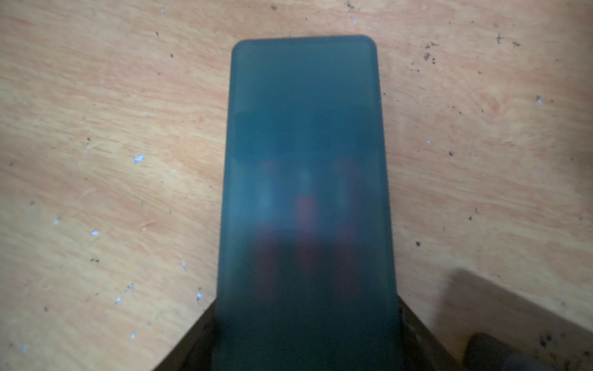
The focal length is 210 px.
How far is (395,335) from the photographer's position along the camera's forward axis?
75 millimetres

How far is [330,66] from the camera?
10.3cm

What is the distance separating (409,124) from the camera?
0.120 metres

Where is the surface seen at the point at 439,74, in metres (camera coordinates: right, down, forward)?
(0.086, -0.062, 0.126)

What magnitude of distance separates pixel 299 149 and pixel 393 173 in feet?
0.184

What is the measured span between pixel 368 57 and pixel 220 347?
131 millimetres

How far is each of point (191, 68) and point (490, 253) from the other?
0.642ft

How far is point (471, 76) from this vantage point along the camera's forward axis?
12.5 centimetres

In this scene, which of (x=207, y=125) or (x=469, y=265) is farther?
(x=207, y=125)

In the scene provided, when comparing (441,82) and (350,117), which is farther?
(441,82)

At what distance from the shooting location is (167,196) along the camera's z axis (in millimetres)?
115

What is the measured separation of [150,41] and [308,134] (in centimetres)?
13.0

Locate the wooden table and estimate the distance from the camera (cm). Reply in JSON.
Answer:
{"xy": [96, 129], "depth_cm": 12.5}

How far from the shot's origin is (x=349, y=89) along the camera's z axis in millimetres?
100

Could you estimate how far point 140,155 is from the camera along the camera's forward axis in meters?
0.121

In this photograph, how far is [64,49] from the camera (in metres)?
0.138

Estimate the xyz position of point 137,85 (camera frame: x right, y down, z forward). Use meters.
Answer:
(-0.102, -0.058, 0.131)
